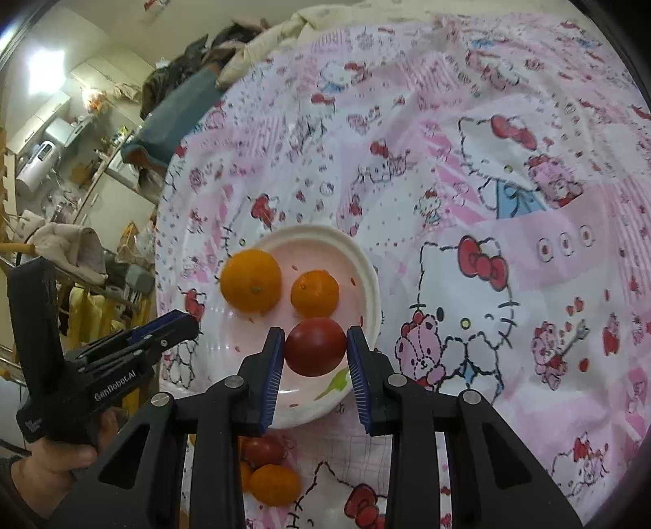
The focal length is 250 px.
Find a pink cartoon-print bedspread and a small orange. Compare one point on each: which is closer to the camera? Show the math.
Pink cartoon-print bedspread: at (480, 155), depth ≈ 18.4 cm
Small orange: at (249, 281), depth ≈ 22.8 cm
Compare the depths: 18.4 < 22.8
Closer: pink cartoon-print bedspread
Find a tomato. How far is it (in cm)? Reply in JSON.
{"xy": [315, 346], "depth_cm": 11.1}
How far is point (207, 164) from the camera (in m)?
0.422
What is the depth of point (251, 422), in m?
0.062
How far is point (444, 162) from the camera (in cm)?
20.3
